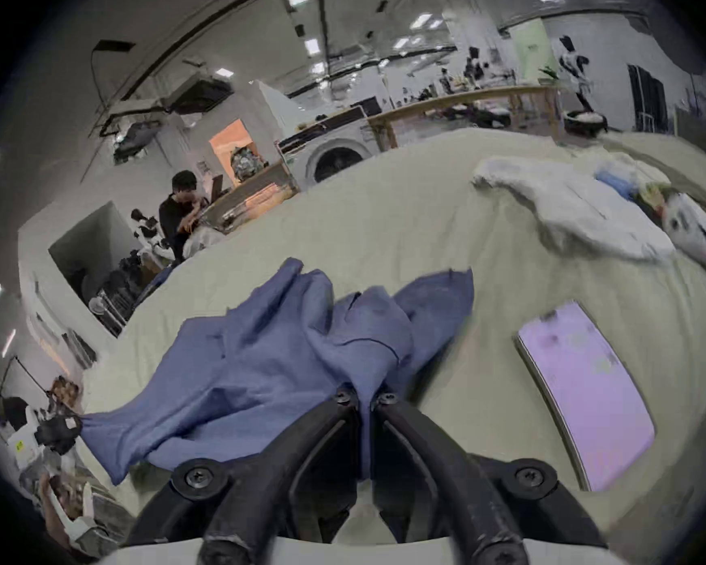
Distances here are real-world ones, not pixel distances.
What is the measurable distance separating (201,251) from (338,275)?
1.072 m

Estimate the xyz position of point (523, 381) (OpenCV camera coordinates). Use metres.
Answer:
(0.129, 0.075, 0.132)

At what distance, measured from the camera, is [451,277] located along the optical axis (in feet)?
0.704

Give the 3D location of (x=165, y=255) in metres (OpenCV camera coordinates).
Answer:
(-3.194, -0.459, 3.066)

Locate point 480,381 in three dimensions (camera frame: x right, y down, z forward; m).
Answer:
(0.098, 0.077, 0.151)

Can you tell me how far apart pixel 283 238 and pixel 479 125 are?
13.779 ft

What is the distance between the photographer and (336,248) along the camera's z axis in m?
0.397

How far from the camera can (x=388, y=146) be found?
136.9 centimetres

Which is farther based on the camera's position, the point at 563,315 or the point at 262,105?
the point at 262,105

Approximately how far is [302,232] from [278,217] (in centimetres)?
29.1

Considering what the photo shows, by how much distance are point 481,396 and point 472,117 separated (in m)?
4.518

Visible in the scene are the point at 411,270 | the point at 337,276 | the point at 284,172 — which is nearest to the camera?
the point at 411,270

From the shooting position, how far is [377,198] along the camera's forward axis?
1.620ft

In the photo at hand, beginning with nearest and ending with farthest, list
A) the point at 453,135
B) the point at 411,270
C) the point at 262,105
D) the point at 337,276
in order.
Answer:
the point at 411,270 < the point at 337,276 < the point at 453,135 < the point at 262,105

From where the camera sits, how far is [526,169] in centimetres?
27.8

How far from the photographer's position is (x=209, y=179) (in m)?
5.115

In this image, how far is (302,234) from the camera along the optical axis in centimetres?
52.0

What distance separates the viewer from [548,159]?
1.117 ft

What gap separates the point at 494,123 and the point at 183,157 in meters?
6.964

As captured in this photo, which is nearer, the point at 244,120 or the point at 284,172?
the point at 284,172

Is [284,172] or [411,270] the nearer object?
[411,270]

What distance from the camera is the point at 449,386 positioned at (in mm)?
160

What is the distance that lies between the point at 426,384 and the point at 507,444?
81 mm
